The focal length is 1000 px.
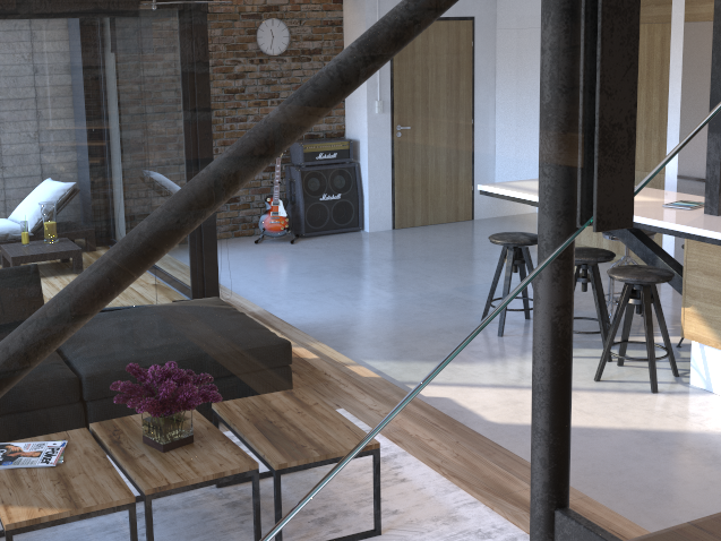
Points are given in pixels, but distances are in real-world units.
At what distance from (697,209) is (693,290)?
2.18ft

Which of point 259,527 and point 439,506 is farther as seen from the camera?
point 439,506

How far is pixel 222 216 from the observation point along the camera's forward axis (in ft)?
1.55

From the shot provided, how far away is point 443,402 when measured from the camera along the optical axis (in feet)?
18.1

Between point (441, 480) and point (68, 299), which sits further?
point (441, 480)

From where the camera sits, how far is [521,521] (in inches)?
148

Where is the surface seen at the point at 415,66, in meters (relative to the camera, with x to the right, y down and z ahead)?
(0.03, -0.10, 0.51)

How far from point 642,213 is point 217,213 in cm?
569

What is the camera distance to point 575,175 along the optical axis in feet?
1.88

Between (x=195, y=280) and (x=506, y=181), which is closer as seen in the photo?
(x=195, y=280)

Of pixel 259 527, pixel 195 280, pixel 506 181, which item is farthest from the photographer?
pixel 506 181

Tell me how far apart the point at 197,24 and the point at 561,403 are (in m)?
0.34

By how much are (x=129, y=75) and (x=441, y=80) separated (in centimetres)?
17

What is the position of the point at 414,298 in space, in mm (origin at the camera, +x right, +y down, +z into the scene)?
(28, 15, 536)

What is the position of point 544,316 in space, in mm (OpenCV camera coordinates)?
(114, 28, 634)

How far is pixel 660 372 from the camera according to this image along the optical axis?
19.5 feet

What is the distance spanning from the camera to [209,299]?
0.48 metres

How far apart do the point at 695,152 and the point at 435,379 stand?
3.15 meters

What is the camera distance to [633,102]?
22.6 inches

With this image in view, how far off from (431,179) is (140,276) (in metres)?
0.16

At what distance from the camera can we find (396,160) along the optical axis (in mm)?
515

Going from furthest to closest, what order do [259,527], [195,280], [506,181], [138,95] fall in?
[506,181] > [259,527] > [195,280] > [138,95]

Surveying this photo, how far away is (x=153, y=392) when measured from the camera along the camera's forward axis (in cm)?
47
